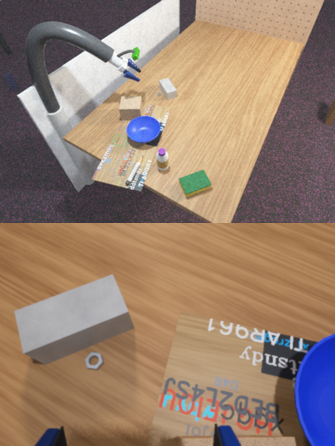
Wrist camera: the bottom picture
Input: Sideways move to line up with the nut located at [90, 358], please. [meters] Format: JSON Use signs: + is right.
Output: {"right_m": -0.079}
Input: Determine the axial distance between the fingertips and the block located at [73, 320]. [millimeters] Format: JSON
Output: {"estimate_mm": 184}
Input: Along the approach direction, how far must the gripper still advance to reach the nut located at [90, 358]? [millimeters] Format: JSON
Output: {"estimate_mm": 194}
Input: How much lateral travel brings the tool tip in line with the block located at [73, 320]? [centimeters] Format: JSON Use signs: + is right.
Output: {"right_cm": -9.0}
